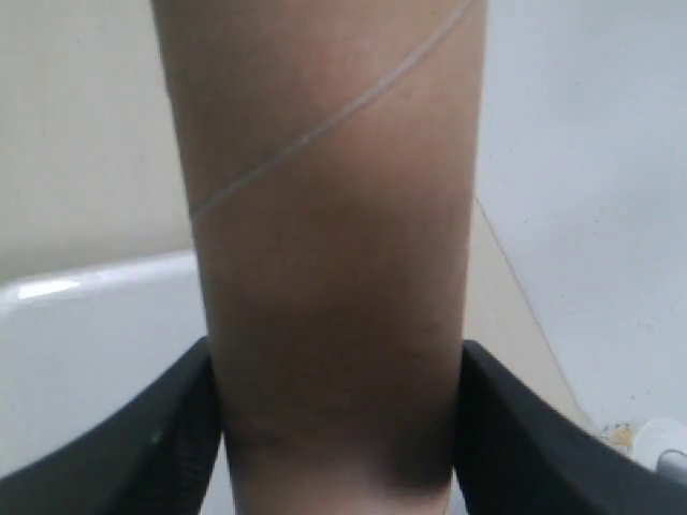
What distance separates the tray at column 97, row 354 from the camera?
38.3 centimetres
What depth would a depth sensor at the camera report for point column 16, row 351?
36.2 centimetres
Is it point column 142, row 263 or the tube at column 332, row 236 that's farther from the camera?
Point column 142, row 263
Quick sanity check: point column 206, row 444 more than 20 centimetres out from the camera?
No
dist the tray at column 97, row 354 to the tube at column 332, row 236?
36.3 centimetres
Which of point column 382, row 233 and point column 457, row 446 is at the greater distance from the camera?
Point column 457, row 446
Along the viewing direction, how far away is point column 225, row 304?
8.8 centimetres
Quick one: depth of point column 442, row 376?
9.7 centimetres
